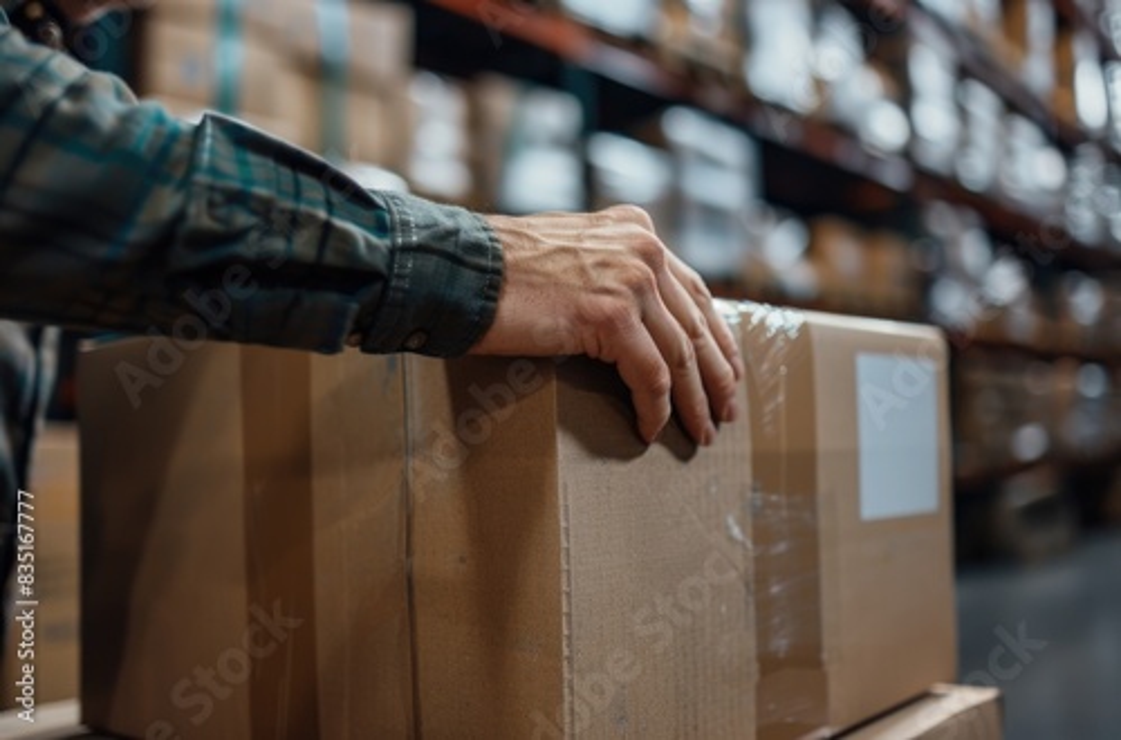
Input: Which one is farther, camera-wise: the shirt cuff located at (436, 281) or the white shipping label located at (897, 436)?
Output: white shipping label
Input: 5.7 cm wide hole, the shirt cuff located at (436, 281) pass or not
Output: no
